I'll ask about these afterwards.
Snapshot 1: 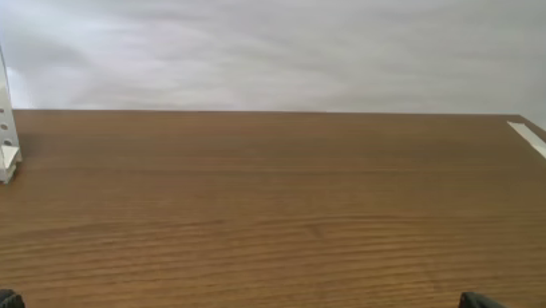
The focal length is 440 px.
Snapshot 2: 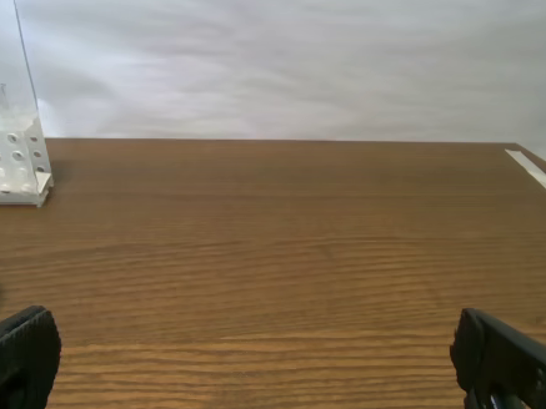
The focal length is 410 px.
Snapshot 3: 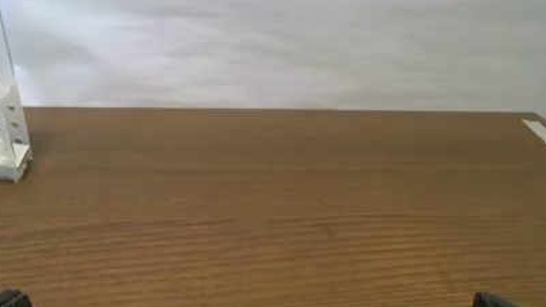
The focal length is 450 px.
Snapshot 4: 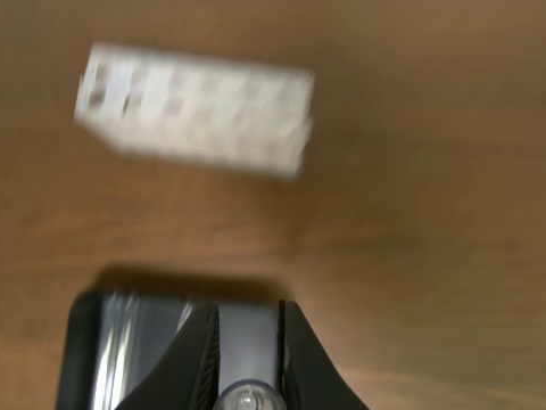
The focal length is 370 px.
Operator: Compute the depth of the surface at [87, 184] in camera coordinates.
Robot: 36.4 centimeters from the camera.
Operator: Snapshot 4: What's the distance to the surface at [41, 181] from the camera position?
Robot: That's 36.6 centimeters.
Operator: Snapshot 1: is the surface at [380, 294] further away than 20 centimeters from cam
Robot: yes
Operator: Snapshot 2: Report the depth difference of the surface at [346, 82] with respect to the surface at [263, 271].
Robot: The gap is 23.5 centimeters.
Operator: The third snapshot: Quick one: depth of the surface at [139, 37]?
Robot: The camera is 56.9 centimeters from the surface at [139, 37].
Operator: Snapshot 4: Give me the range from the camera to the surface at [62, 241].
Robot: Estimated at 35.3 centimeters.
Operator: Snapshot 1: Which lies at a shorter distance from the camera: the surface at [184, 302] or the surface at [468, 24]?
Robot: The closer one is the surface at [184, 302].
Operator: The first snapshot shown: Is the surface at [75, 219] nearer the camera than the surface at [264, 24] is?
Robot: yes
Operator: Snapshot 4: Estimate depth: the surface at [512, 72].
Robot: It's 37.7 centimeters away.
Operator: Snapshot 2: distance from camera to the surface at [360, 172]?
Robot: Estimated at 56.8 centimeters.
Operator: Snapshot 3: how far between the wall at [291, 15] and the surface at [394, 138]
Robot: Around 20.9 centimeters.
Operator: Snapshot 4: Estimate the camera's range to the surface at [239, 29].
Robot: Close to 39.4 centimeters.
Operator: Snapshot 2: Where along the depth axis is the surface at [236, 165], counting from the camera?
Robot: I'd estimate 55.5 centimeters.
